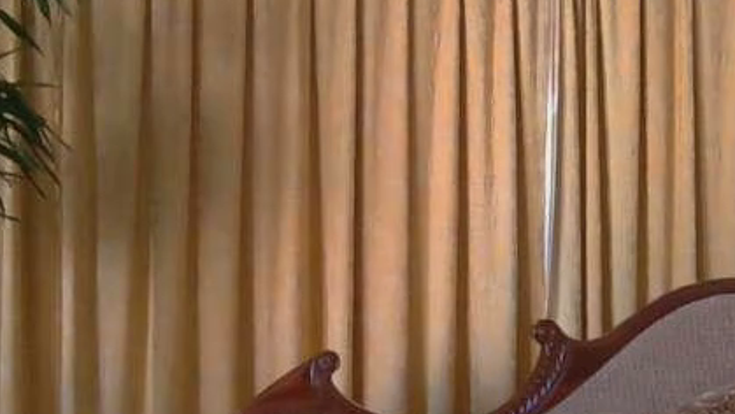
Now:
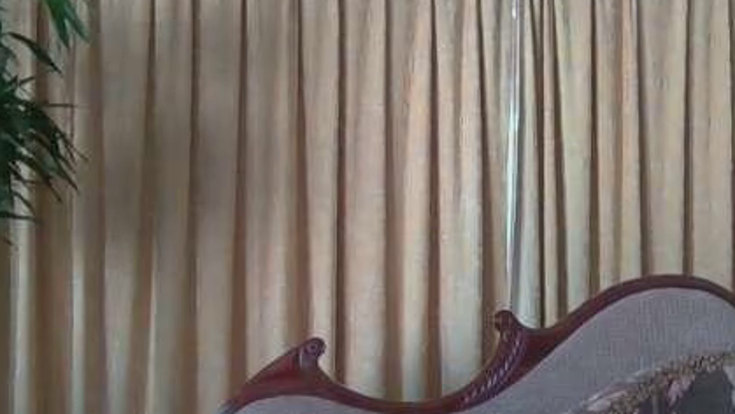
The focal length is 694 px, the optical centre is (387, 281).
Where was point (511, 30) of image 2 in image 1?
[549, 1]
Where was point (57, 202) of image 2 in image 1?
[40, 197]
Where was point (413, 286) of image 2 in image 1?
[439, 289]
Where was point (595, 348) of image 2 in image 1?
[653, 364]
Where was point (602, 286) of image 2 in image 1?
[653, 291]
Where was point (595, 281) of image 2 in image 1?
[644, 285]
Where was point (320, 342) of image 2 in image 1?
[334, 357]
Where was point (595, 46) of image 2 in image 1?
[644, 18]
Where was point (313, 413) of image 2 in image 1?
out of view
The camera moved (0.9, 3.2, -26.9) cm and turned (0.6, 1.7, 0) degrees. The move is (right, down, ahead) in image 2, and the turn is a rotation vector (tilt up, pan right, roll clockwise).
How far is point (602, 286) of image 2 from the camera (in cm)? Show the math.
In image 1: (653, 291)
Lens distortion: small
Without the rotation = (653, 291) rotated by (-0.6, -1.7, 0) degrees = (630, 298)
Parallax in x = 630 - 602 = 28 px
Pixels from centre = 630 - 387 = 243 px
Depth = (focal length * move right - pixels from centre * move ahead) / parallax = (694 * 0.9 - 243 * (-26.9)) / 28 = (624.6 - (-6536.7)) / 28 = 7161.3 / 28 = 255.8 cm
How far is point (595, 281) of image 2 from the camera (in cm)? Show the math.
In image 1: (644, 285)
Lens distortion: small
Without the rotation = (644, 285) rotated by (-0.6, -1.7, 0) degrees = (621, 292)
Parallax in x = 621 - 595 = 26 px
Pixels from centre = 621 - 387 = 234 px
Depth = (focal length * move right - pixels from centre * move ahead) / parallax = (694 * 0.9 - 234 * (-26.9)) / 26 = (624.6 - (-6294.6)) / 26 = 6919.2 / 26 = 266.1 cm
